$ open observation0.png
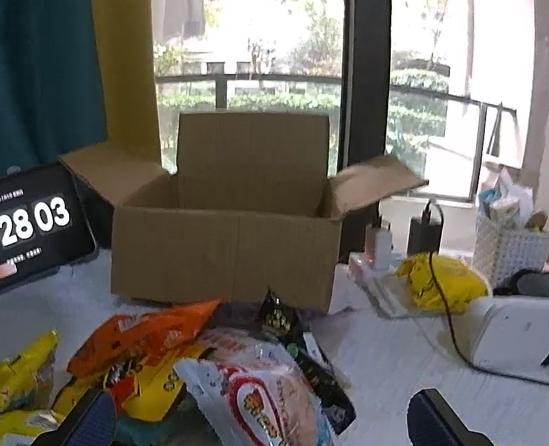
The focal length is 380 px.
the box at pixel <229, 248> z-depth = 426 millimeters
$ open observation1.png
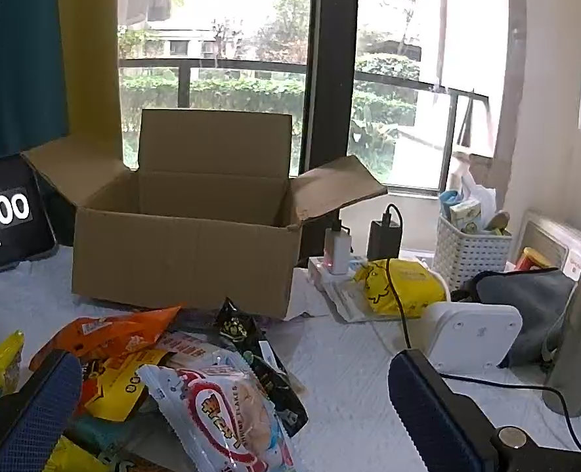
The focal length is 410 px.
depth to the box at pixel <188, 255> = 449 millimeters
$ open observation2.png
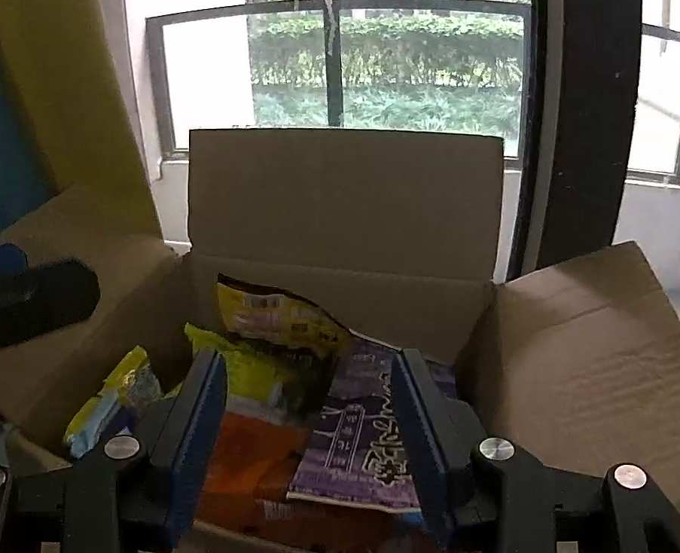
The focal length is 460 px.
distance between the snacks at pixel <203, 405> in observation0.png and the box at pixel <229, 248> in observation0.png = 227 millimeters
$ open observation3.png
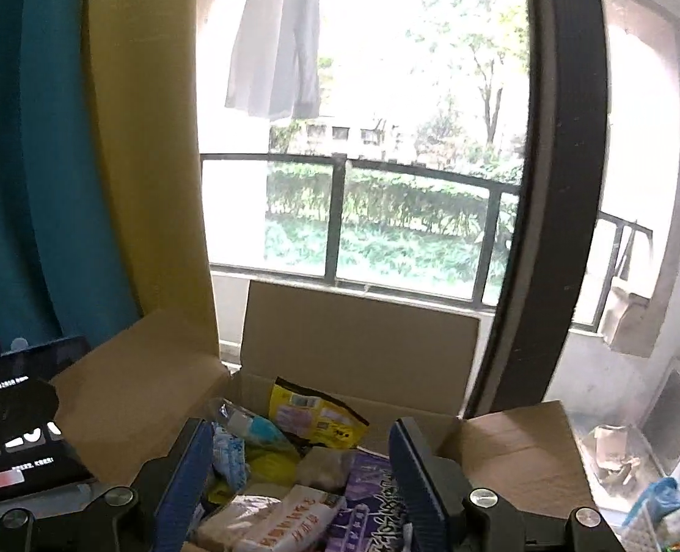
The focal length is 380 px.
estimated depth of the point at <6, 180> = 272 millimeters
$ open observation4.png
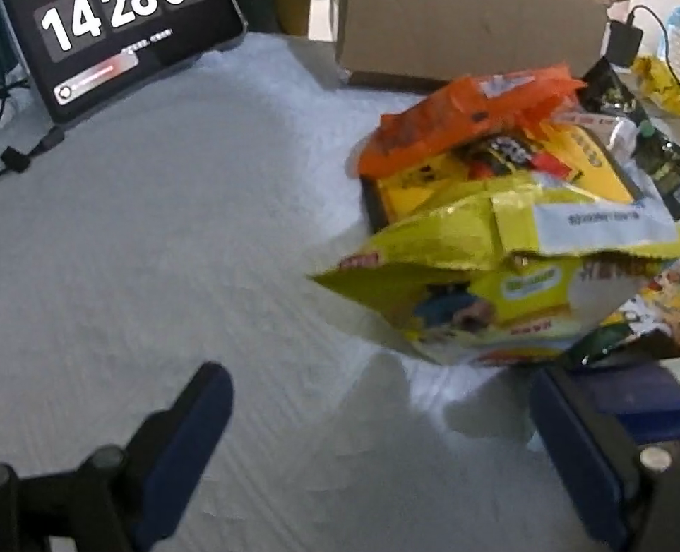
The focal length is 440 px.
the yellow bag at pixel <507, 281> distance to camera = 130 millimeters
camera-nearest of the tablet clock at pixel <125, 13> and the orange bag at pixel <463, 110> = The orange bag
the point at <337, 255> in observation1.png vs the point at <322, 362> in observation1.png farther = The point at <337, 255> in observation1.png
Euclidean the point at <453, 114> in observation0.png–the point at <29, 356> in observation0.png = 2308 millimeters
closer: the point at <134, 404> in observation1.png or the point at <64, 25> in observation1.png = The point at <134, 404> in observation1.png
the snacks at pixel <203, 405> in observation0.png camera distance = 215 millimeters
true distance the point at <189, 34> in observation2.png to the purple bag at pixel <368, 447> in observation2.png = 1790 millimeters
